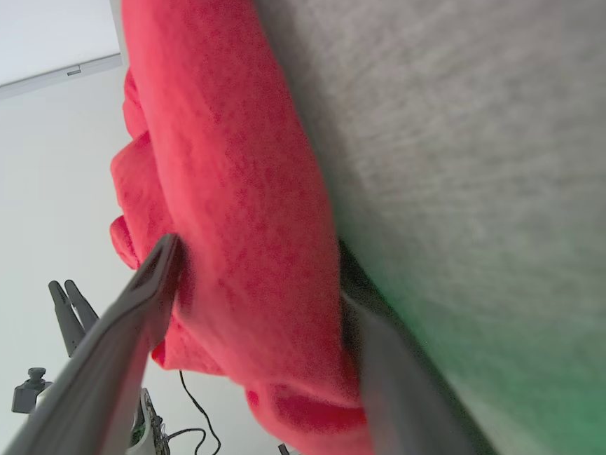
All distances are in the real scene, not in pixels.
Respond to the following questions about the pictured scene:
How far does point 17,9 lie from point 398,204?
0.833 m

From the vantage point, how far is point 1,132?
747 millimetres

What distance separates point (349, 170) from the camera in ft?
0.281

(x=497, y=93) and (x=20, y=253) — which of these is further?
(x=20, y=253)

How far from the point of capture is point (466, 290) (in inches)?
2.82

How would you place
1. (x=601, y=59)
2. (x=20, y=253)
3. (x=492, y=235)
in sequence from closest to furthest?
(x=601, y=59) < (x=492, y=235) < (x=20, y=253)

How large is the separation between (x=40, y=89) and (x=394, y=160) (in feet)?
3.448

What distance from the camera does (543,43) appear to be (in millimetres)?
44

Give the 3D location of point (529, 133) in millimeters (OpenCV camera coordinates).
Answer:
(30, -13, 51)

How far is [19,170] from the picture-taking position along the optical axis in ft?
2.522

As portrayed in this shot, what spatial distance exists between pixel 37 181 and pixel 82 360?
3.217ft

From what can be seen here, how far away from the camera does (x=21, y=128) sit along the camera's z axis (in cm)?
76.5

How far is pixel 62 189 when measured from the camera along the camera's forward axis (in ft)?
2.664

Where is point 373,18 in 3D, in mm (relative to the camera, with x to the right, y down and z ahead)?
(12, -36, 61)

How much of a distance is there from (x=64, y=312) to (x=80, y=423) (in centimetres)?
35.6

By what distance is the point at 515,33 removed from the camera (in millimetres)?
46

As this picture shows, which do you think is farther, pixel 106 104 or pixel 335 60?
pixel 106 104

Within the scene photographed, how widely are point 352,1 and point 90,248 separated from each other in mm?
978

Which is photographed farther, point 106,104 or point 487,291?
point 106,104

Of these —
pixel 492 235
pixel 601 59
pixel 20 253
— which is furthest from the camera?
pixel 20 253

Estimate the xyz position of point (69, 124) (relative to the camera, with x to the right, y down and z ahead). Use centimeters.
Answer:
(-61.3, -27.4, 81.2)

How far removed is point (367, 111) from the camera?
73 millimetres

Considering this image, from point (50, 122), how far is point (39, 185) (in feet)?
0.552
